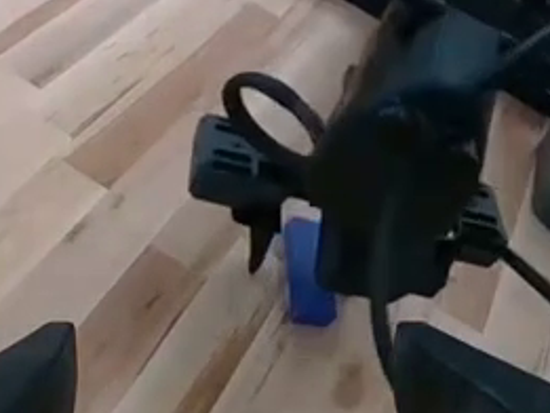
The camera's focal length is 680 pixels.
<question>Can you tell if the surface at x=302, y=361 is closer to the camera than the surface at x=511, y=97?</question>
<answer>yes</answer>
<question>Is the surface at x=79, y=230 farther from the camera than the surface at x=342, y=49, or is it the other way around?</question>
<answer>the surface at x=342, y=49</answer>
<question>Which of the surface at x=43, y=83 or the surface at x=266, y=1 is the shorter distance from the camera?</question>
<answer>the surface at x=43, y=83</answer>
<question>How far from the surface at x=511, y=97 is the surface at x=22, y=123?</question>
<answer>0.480 m</answer>
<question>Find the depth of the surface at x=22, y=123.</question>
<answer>0.453 m</answer>
